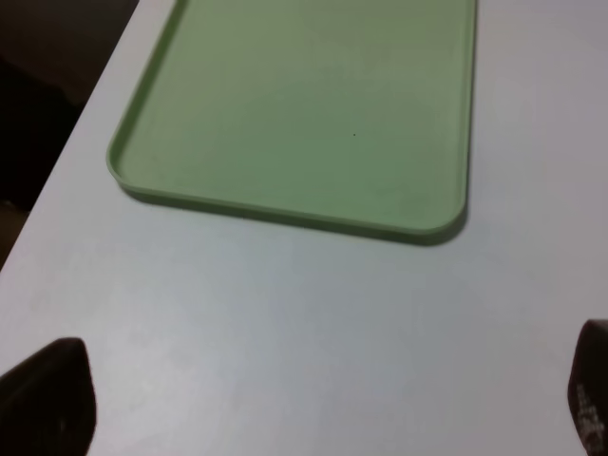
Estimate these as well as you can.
I need to know: is point 100,343 nearer the camera than point 545,41 is? Answer yes or no.
Answer: Yes
Camera-wise, point 141,221 or point 506,56, which is closer?
Answer: Point 141,221
What's the range from the camera to point 116,69?
Answer: Around 44.9 centimeters
camera distance: point 386,151 less than point 106,361? Answer yes or no.
Answer: No
